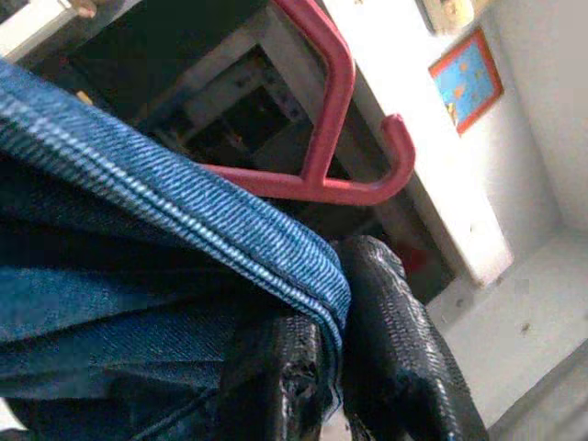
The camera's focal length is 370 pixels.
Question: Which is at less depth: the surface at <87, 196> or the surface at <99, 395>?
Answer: surface at <87, 196>

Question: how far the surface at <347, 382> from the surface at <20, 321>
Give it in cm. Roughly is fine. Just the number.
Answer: 7

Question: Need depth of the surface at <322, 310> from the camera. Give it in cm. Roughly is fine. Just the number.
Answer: 6

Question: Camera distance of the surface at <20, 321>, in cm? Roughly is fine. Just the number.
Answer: 8

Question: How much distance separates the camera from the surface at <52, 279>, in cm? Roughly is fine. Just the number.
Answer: 8

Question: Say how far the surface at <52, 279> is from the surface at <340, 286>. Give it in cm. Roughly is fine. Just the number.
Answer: 6

